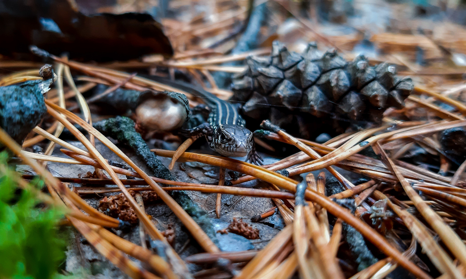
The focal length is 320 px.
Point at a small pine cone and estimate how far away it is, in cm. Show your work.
Location: (317, 87)
Edges: (232, 85), (411, 90)
Size in pixels = sqrt((411 - 232)^2 + (90 - 85)^2) = 179 px
Physical size ≈ 4.1 cm
Distance from the camera = focal length * physical size / size in pixels = 320 * 4.1 / 179 = 7.3 cm
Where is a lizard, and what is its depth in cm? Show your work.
Location: (219, 124)
Edges: (152, 76), (261, 163)
Size in pixels = sqrt((261 - 152)^2 + (163 - 76)^2) = 139 px
Physical size ≈ 3.3 cm
Distance from the camera = focal length * physical size / size in pixels = 320 * 3.3 / 139 = 7.6 cm
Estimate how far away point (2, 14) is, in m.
0.082
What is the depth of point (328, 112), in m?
0.070
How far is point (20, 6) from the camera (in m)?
0.082
